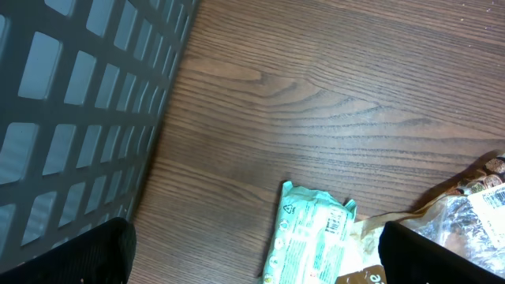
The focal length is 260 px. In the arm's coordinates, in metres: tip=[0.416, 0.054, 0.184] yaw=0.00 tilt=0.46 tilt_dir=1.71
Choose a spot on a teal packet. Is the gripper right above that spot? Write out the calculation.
Teal packet: at (314, 221)
Going straight down, the gripper lands at: (263, 173)
Offset right in the picture ≈ 0.052 m
Offset up in the picture ≈ -0.045 m
Picture right, in the arm's axes = (cos(yaw), sin(yaw)) = (cos(0.00), sin(0.00)) = (1.000, 0.000)
Picture up, in the arm's axes = (-sin(yaw), cos(yaw)) = (0.000, 1.000)
Move = offset right × picture right + offset up × picture up = 0.052 × (1.000, 0.000) + (-0.045) × (0.000, 1.000) = (0.052, -0.045) m
New position = tip + move = (0.416, 0.054) + (0.052, -0.045) = (0.468, 0.009) m
Length of the move = √(0.052² + (-0.045)²) = 0.069 m
Lined up (within 0.02 m)? 0.069 ≥ 0.02, so no
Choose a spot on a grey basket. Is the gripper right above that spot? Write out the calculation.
Grey basket: at (91, 51)
Going straight down, the gripper lands at: (263, 173)
Offset right in the picture ≈ -0.085 m
Offset up in the picture ≈ 0.079 m
Picture right, in the arm's axes = (cos(yaw), sin(yaw)) = (cos(0.00), sin(0.00)) = (1.000, 0.000)
Picture up, in the arm's axes = (-sin(yaw), cos(yaw)) = (0.000, 1.000)
Move = offset right × picture right + offset up × picture up = -0.085 × (1.000, 0.000) + 0.079 × (0.000, 1.000) = (-0.085, 0.079) m
New position = tip + move = (0.416, 0.054) + (-0.085, 0.079) = (0.331, 0.133) m
Length of the move = √((-0.085)² + 0.079²) = 0.116 m
Lined up (within 0.02 m)? 0.116 ≥ 0.02, so no
